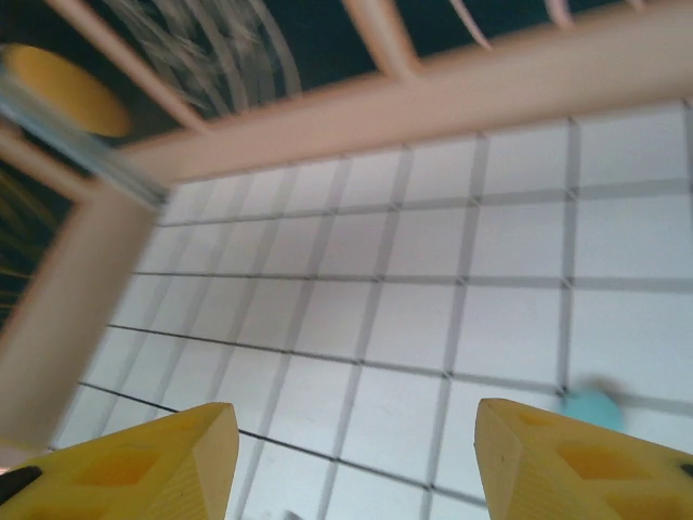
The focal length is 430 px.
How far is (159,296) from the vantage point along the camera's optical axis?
70.3cm

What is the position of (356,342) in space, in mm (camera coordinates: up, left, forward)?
(-88, -12, 479)

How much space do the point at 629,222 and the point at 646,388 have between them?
0.153m

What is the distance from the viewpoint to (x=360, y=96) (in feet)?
1.762

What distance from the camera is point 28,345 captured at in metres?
0.701

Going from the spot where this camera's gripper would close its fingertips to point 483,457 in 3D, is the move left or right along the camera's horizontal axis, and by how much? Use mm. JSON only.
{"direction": "right", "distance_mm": 26}

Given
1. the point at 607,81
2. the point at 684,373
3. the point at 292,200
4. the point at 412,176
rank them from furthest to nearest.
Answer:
1. the point at 292,200
2. the point at 412,176
3. the point at 607,81
4. the point at 684,373

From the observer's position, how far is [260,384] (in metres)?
0.518

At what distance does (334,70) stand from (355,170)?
5.63 inches

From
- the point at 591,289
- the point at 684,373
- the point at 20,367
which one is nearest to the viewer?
the point at 684,373

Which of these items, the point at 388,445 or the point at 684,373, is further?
the point at 388,445

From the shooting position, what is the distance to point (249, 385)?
0.526m

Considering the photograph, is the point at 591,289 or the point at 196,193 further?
the point at 196,193

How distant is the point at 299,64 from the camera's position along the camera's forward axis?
1.691ft

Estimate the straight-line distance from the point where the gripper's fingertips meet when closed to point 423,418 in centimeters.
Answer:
33.9

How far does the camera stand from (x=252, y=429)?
492 mm

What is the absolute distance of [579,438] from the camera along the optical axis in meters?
0.070

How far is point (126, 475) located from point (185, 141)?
0.728 metres

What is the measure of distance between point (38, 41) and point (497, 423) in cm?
75.8

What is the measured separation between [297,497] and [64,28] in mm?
640

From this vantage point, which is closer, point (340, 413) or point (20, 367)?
point (340, 413)

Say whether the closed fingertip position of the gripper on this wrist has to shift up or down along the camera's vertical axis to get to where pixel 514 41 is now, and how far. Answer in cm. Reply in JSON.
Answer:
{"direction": "up", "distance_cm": 25.7}

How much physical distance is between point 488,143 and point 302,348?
0.335 m

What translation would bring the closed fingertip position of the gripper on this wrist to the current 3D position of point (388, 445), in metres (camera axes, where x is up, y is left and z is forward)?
(-0.140, -0.038, 0.316)

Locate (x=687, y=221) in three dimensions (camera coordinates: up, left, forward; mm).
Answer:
(38, -300, 372)

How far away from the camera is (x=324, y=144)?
2.095 feet

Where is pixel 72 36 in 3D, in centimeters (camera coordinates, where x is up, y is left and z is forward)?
(30.2, 36.3, 56.0)
